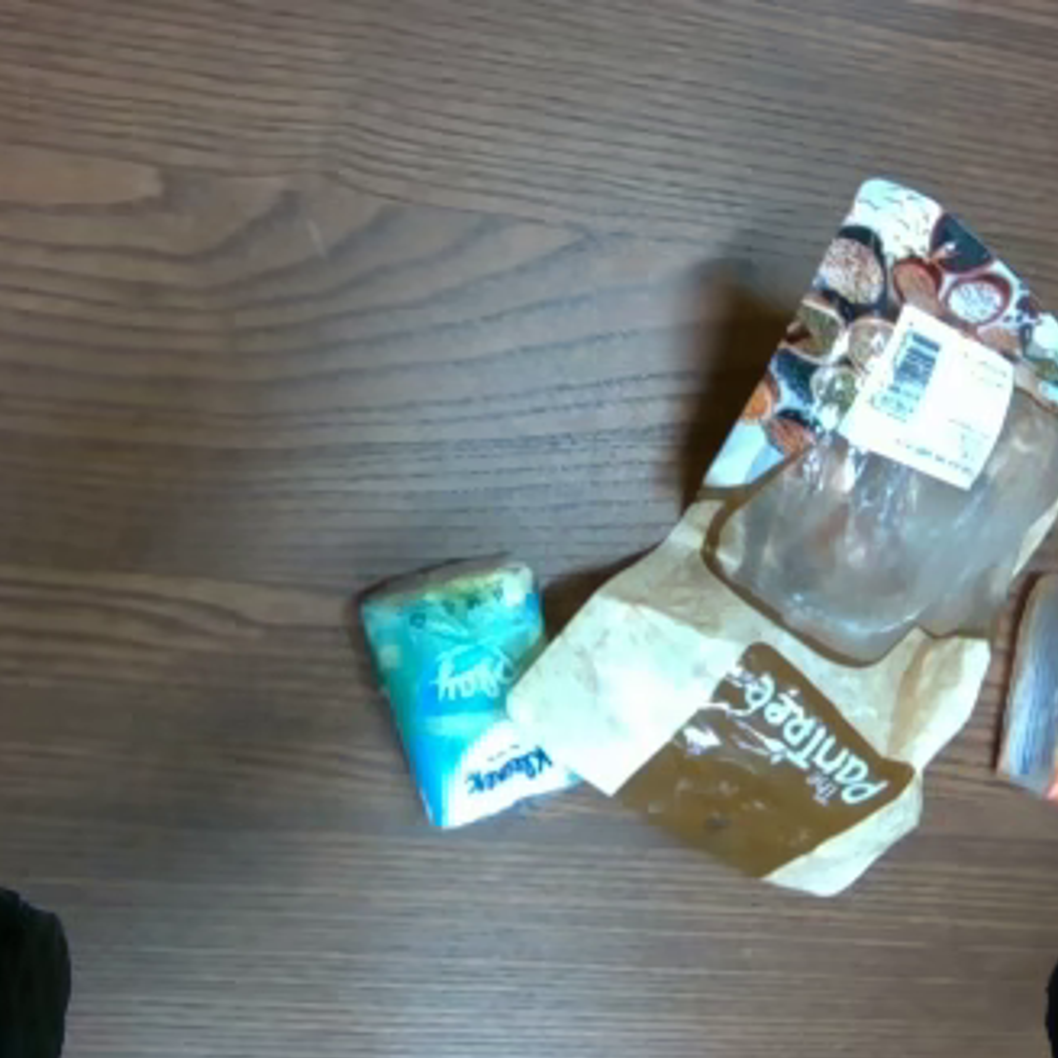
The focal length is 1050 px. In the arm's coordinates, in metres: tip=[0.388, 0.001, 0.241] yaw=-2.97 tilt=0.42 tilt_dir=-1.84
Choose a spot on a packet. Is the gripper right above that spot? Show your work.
Packet: pixel (456, 624)
Where the gripper would land: (408, 644)
Gap right in the image ≈ 0.014 m
Gap up in the image ≈ 0.006 m
Image right, in the arm's axes = (cos(yaw), sin(yaw)) = (cos(-2.97), sin(-2.97)) = (-0.985, -0.171)
Image up, in the arm's axes = (-sin(yaw), cos(yaw)) = (0.171, -0.985)
Move = gap right × image right + gap up × image up = 0.014 × (-0.985, -0.171) + 0.006 × (0.171, -0.985) = (-0.013, -0.008) m
Target = tip + move = (0.388, 0.001) + (-0.013, -0.008) = (0.375, -0.007) m
Length of the move = √((-0.013)² + (-0.008)²) = 0.015 m
Lined up (within 0.02 m)? 0.015 < 0.02, so yes
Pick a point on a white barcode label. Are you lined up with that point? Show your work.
White barcode label: pixel (937, 385)
Where the gripper would land: (408, 644)
Gap right in the image ≈ 0.144 m
Gap up in the image ≈ 0.076 m
Image right, in the arm's axes = (cos(yaw), sin(yaw)) = (cos(-2.97), sin(-2.97)) = (-0.985, -0.171)
Image up, in the arm's axes = (-sin(yaw), cos(yaw)) = (0.171, -0.985)
Move = gap right × image right + gap up × image up = 0.144 × (-0.985, -0.171) + 0.076 × (0.171, -0.985) = (-0.129, -0.099) m
Target = tip + move = (0.388, 0.001) + (-0.129, -0.099) = (0.259, -0.098) m
Length of the move = √((-0.129)² + (-0.099)²) = 0.163 m
Lined up (within 0.02 m)? 0.163 ≥ 0.02, so no
